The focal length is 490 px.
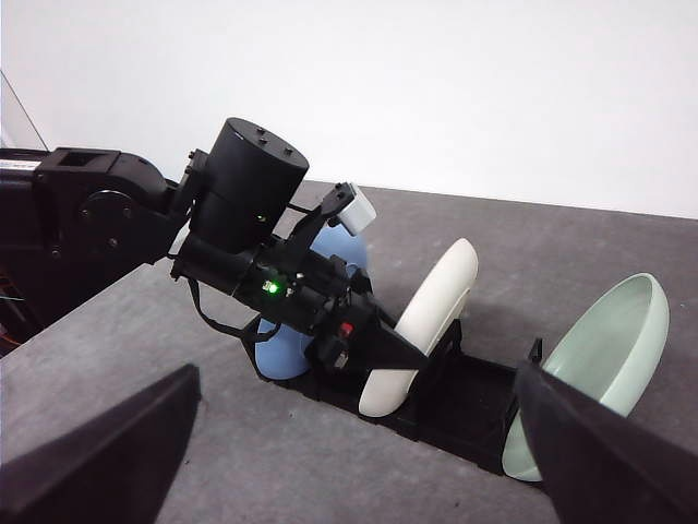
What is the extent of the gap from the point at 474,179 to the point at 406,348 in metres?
0.539

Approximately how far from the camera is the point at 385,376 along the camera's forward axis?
0.428 meters

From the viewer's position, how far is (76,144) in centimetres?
172.8

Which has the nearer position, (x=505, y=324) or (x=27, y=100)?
(x=505, y=324)

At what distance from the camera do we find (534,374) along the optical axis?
11.5cm

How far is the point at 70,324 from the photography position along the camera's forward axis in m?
0.849

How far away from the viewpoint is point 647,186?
2.317 ft

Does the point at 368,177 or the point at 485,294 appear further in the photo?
the point at 368,177

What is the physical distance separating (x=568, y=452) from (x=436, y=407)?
1.456 feet

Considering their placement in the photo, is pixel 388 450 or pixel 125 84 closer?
pixel 388 450

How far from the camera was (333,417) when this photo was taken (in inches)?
21.79

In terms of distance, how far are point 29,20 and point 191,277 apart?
1470 mm

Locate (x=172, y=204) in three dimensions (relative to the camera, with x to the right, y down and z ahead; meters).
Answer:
(-0.128, -0.038, 0.341)

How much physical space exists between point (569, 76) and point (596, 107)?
0.183 ft

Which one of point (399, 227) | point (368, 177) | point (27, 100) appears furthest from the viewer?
point (27, 100)

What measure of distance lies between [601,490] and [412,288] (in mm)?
627

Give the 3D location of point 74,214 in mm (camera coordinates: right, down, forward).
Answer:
(-182, -30, 319)

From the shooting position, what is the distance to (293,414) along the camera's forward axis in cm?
57.2

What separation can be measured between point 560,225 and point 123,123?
1268 millimetres

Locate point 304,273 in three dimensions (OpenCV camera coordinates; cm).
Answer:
(-4.2, 1.0, 38.2)

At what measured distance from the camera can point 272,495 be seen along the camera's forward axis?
0.491m

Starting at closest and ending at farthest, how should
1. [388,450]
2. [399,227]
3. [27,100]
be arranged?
[388,450], [399,227], [27,100]

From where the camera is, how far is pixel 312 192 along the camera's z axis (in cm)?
106.9
